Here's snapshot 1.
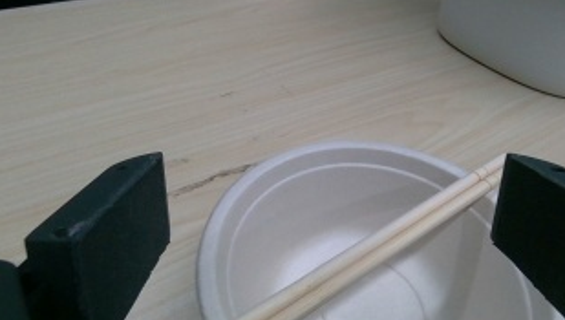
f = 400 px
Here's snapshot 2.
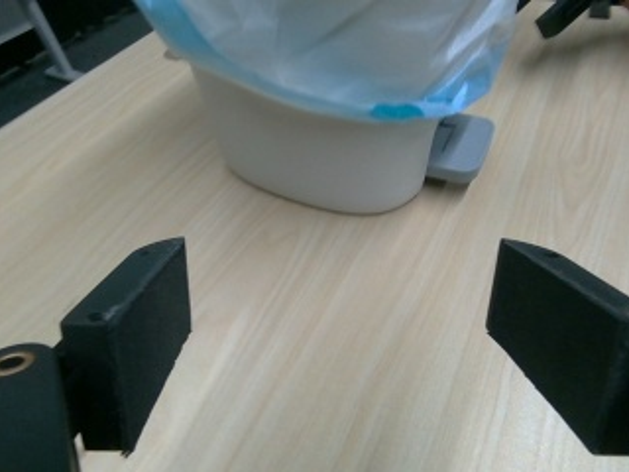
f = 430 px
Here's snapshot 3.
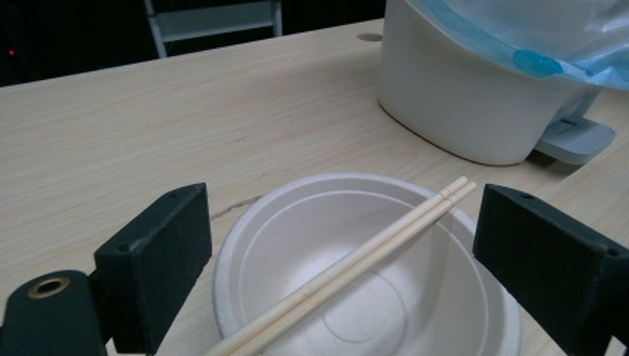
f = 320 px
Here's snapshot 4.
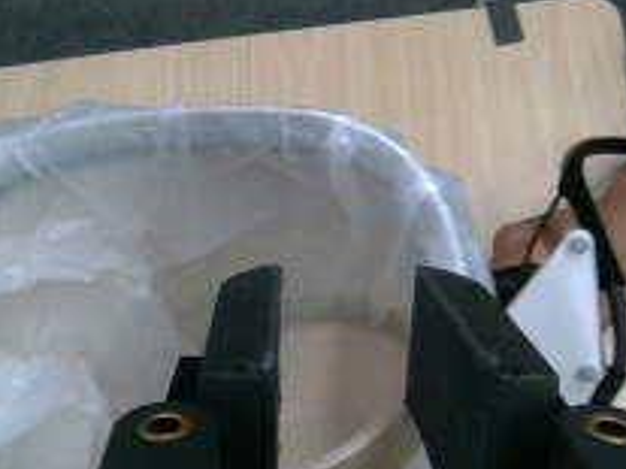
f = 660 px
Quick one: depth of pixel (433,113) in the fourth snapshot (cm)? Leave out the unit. 50.3
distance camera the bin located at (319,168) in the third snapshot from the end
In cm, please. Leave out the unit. 28.5
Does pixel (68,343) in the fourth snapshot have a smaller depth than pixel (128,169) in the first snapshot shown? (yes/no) No
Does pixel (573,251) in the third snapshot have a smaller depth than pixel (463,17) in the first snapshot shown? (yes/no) Yes
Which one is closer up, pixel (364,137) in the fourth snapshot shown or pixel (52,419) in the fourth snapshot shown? pixel (364,137) in the fourth snapshot shown
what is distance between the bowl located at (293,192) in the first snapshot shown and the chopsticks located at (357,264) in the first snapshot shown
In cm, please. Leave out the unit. 6.0
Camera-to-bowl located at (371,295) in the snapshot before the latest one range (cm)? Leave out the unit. 18.2
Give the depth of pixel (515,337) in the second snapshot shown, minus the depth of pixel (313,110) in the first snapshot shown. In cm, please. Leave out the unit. -20.2
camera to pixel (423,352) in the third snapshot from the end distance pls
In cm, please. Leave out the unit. 24.1
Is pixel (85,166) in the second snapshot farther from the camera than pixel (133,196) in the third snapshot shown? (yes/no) Yes
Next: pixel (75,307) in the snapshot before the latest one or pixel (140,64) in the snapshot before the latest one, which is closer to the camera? pixel (75,307) in the snapshot before the latest one
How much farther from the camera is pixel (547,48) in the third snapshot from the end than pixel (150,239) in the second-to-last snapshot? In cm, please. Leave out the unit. 38.3
